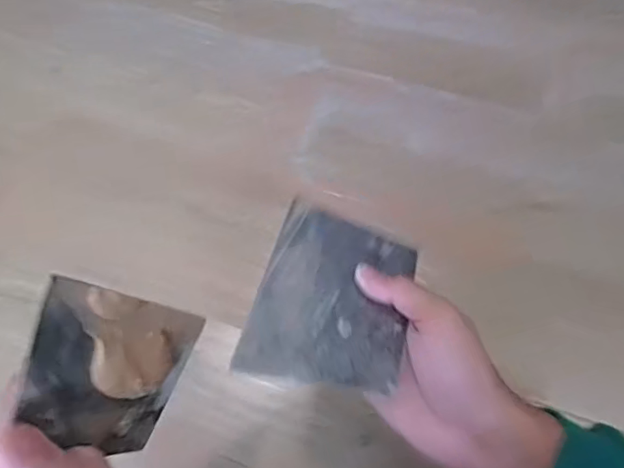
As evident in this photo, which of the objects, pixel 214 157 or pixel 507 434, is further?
pixel 214 157

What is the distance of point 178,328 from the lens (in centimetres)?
34.4

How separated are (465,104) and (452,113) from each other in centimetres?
15.6

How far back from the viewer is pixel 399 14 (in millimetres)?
946

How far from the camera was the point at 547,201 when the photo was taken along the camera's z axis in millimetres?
865

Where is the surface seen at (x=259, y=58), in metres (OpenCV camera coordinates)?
(-0.095, -0.316, 0.902)

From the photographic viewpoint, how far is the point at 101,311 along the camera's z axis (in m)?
0.268

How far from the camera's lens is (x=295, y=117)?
0.876 m

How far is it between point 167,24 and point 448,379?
2.732ft

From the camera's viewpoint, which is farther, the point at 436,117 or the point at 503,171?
the point at 503,171

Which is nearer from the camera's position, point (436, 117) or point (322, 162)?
point (436, 117)

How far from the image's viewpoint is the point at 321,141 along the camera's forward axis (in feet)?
2.852

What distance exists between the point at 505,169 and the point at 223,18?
56.0cm

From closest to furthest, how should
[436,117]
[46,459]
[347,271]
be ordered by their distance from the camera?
[46,459]
[347,271]
[436,117]

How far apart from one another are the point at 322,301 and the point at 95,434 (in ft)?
0.518

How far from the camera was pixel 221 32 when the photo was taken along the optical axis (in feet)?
2.971

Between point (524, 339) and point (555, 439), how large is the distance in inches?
17.93

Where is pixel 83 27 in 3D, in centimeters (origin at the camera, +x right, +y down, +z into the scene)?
(-41.3, -37.4, 88.5)

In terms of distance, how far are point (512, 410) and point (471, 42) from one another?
29.84 inches

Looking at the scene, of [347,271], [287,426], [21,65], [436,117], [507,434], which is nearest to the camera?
[507,434]

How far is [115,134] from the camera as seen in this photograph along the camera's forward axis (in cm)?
89.4

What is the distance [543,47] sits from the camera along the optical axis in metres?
0.862

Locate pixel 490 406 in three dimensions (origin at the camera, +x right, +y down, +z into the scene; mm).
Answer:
(100, 97, 300)
